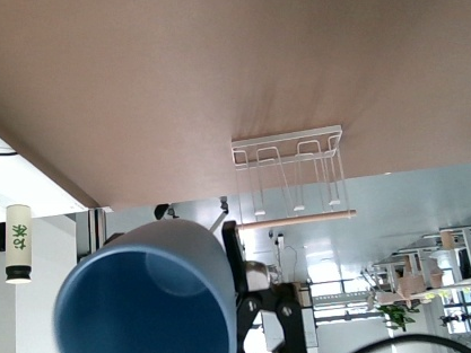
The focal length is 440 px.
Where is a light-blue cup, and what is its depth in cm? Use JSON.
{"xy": [146, 307], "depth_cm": 21.6}
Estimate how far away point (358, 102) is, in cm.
80.6
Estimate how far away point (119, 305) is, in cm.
20.5
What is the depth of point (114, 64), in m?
0.641
